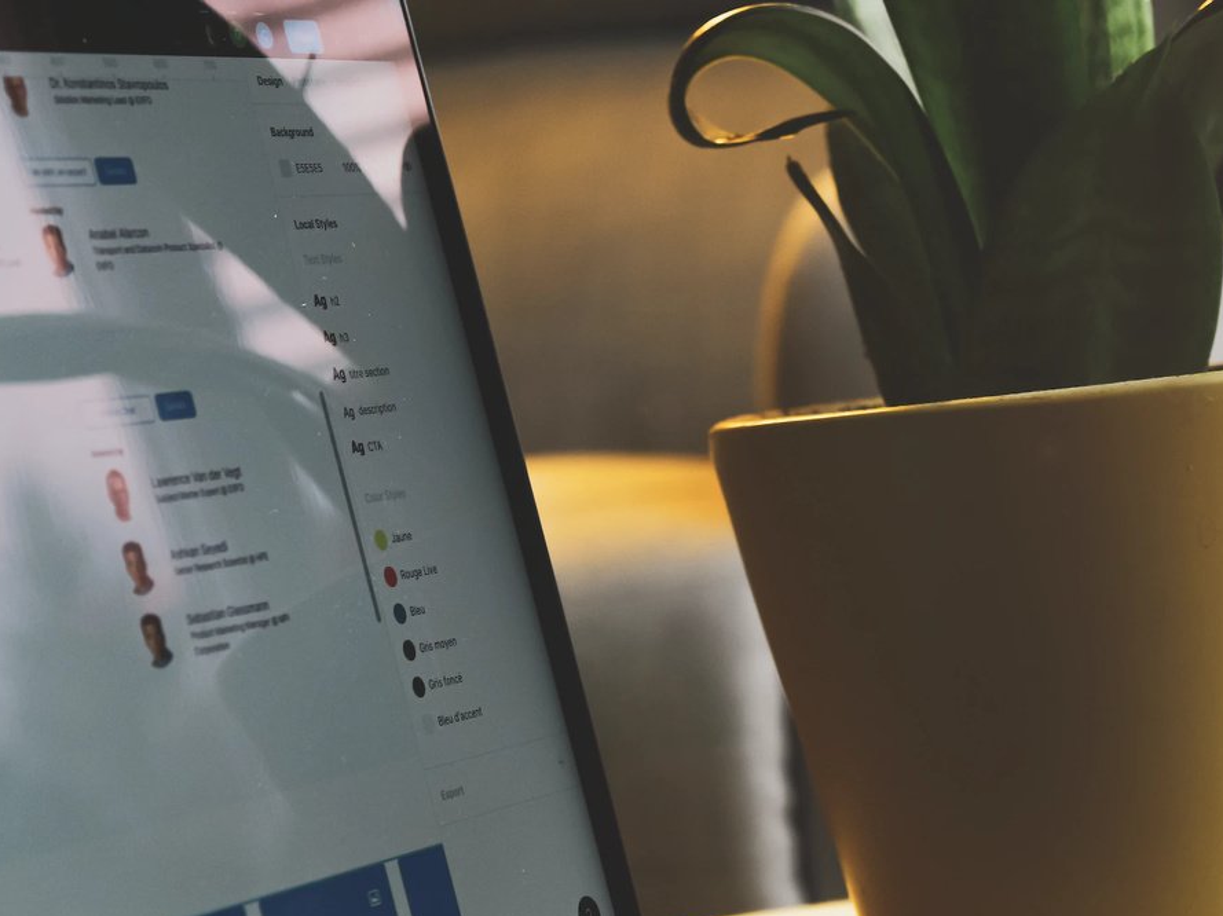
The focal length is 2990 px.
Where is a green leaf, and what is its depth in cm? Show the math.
Pixel: (1104, 255)
Endpoints: (1036, 388), (1174, 106)
Size in the image = √((1174 - 1036)² + (388 - 106)²) = 314 px
Actual size ≈ 6.3 cm
Depth = focal length × actual size / size in the image = 2990 × 6.3 / 314 = 60.0 cm
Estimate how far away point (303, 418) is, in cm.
57.5
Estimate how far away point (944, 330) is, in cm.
63.0
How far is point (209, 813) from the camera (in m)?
0.535
